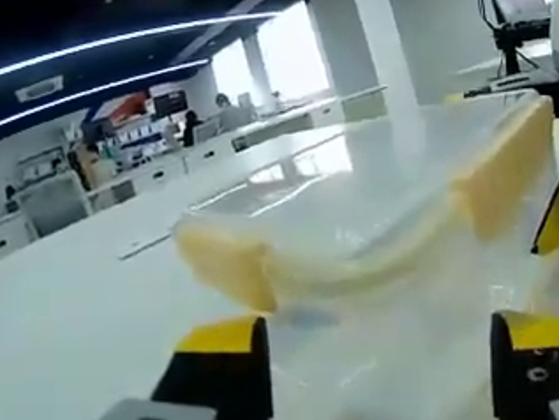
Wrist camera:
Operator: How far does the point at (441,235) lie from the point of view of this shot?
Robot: 9.7 centimeters
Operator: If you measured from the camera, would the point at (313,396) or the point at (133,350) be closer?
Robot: the point at (313,396)
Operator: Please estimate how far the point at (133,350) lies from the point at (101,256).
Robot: 31.6 centimeters
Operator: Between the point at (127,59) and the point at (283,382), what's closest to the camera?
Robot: the point at (283,382)
